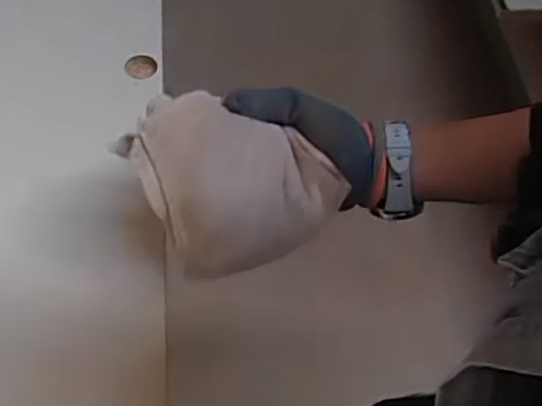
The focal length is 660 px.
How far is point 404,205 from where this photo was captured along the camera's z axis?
1.643ft

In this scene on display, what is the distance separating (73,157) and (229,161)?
35.7 centimetres

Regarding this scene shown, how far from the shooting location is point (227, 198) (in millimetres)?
445

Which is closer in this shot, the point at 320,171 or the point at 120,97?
the point at 320,171

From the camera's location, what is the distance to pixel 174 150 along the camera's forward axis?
42.6cm

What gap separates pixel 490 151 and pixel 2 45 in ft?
1.77

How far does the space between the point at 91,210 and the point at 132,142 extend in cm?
18.3

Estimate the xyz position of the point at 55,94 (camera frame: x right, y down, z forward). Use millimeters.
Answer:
(-247, -124, 736)

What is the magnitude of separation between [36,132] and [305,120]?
15.13 inches

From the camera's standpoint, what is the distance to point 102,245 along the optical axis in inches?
22.73

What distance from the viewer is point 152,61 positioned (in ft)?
2.26

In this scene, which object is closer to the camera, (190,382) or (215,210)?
(215,210)

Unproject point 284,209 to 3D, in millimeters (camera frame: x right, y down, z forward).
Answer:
(9, 4, 462)

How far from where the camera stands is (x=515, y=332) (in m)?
0.28

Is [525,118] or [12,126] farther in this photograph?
[12,126]

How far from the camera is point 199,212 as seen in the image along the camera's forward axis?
43.9 centimetres

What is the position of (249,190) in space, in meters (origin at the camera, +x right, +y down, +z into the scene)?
(-0.015, -0.009, 0.454)

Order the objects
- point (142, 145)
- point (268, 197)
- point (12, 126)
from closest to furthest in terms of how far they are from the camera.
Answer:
point (142, 145) → point (268, 197) → point (12, 126)

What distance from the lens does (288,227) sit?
466 mm

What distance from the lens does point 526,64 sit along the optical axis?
179.4 cm

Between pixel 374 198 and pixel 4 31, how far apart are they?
47.7cm

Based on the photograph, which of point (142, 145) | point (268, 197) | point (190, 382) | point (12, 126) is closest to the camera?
point (142, 145)

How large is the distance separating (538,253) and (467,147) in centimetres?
21.2
